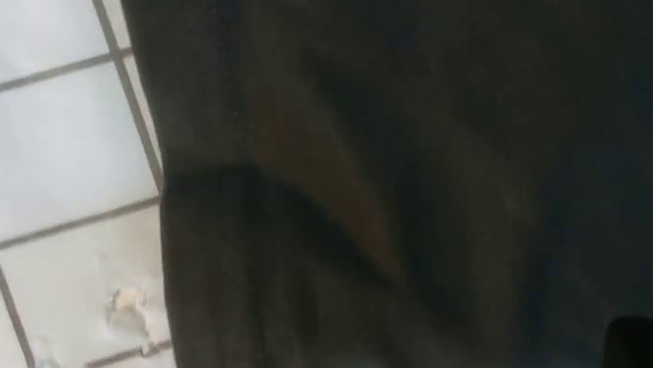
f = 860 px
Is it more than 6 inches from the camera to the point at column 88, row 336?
yep
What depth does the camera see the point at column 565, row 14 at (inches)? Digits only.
8.5
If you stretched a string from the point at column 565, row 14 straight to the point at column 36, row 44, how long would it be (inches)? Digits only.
5.3
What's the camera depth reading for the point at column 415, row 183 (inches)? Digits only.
8.6
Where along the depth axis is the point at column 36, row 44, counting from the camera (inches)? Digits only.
8.6
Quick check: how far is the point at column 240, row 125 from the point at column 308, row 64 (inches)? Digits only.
0.9
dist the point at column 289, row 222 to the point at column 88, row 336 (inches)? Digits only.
2.7
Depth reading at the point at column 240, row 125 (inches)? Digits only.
8.5
